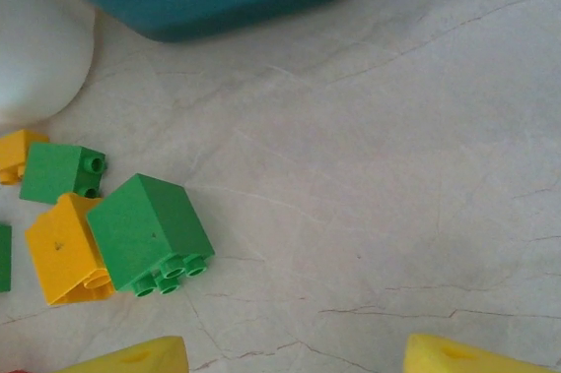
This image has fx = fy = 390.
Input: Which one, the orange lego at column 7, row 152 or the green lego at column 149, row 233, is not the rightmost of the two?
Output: The orange lego.
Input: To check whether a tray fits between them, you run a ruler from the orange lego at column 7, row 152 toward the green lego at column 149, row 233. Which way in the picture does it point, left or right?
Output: Right.
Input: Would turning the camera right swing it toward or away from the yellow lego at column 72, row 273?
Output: Away from.
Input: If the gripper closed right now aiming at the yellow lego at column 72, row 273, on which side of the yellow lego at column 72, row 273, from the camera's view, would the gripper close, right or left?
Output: Right.
